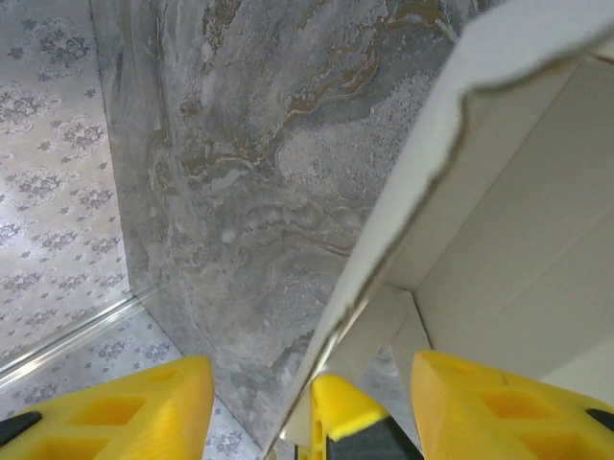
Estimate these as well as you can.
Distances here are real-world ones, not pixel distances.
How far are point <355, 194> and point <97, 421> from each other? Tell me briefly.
roughly 21.7 cm
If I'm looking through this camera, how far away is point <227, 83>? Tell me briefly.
About 30.4 cm.
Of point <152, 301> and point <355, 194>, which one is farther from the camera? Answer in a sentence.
Point <152, 301> is deeper.
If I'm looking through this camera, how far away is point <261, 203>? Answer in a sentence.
Its depth is about 34.5 cm.
